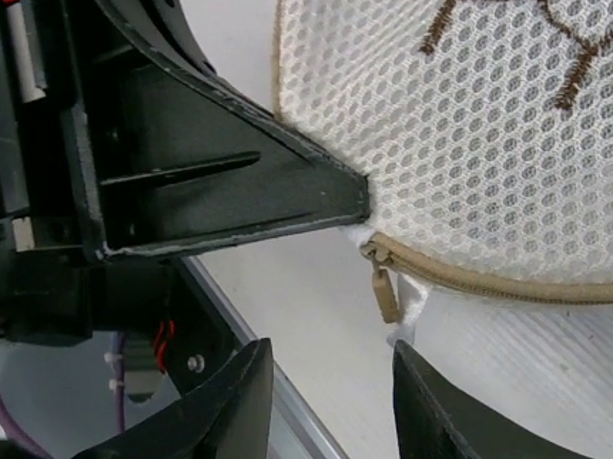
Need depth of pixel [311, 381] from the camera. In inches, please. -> 13.7
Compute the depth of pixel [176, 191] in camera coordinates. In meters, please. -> 0.179
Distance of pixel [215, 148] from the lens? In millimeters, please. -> 172
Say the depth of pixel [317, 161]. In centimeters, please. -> 16.0
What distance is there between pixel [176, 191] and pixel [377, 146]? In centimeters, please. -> 6.5
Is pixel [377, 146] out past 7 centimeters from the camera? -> yes
